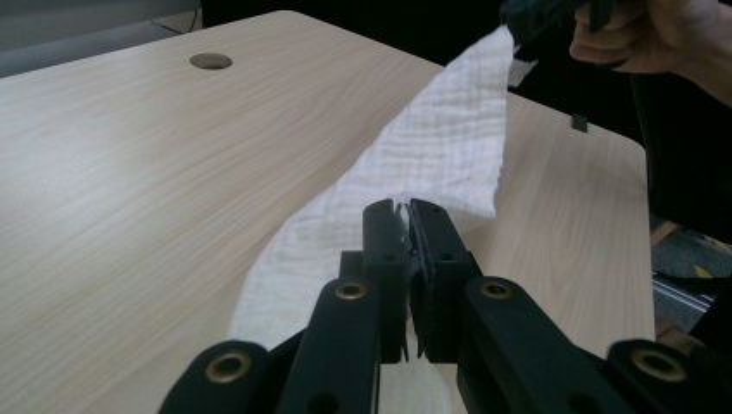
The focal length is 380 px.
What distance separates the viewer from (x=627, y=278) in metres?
0.302

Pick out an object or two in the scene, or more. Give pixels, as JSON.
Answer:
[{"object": "cloth", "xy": [430, 164]}]

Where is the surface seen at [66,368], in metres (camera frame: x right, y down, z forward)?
(-0.153, 0.082, 0.190)

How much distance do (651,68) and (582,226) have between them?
0.486ft

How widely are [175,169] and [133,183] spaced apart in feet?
0.106

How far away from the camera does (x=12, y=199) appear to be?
261mm

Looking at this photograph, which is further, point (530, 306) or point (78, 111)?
point (78, 111)

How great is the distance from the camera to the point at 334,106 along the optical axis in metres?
0.428

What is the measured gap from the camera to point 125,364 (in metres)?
0.196

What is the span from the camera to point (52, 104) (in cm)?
34.6

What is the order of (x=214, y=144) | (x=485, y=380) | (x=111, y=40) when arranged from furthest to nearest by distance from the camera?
(x=111, y=40) → (x=214, y=144) → (x=485, y=380)

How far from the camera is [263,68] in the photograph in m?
0.468

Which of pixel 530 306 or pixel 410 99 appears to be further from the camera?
pixel 410 99

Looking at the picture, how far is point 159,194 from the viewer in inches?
11.30

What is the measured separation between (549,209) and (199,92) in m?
0.379

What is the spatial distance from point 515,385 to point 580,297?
0.274m

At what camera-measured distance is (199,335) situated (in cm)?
21.3

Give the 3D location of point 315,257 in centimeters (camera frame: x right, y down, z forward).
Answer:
(-3.1, 3.0, 22.4)
